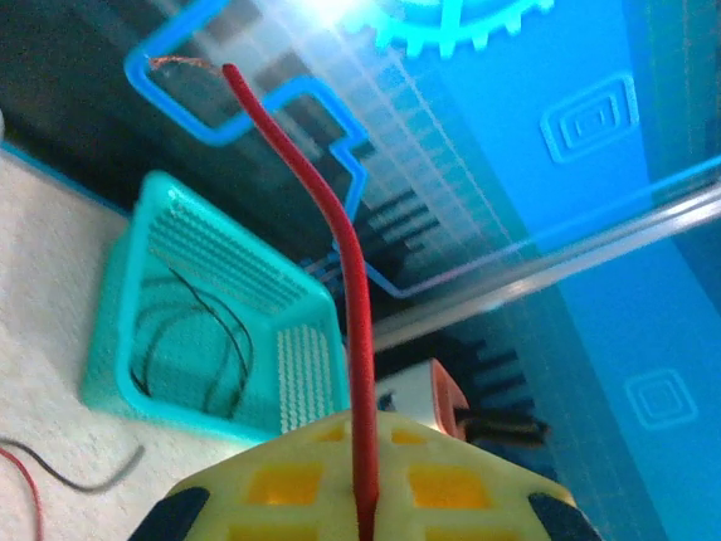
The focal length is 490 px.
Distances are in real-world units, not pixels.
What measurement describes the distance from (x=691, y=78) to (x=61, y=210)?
2.441ft

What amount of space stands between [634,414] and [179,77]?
0.749 meters

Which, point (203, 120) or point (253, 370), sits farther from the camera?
point (253, 370)

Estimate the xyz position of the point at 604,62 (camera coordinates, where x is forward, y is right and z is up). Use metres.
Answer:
(0.546, 0.277, 0.236)

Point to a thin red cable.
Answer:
(357, 287)

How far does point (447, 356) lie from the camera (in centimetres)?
91.4

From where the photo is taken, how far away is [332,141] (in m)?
0.583

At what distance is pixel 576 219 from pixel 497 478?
80.4cm

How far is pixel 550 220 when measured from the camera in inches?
30.86

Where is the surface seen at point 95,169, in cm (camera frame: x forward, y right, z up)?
(55.9, -30.7, 11.7)

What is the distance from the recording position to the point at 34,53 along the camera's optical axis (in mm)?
438

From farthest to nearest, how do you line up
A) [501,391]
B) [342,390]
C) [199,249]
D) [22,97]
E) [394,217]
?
[501,391], [394,217], [342,390], [199,249], [22,97]

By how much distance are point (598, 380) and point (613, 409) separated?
4.7 cm

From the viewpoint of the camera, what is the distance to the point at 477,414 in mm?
713

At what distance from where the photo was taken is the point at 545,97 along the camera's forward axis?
0.576 meters

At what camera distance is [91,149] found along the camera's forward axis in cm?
53.5

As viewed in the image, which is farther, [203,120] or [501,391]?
[501,391]

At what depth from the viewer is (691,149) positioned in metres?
0.686
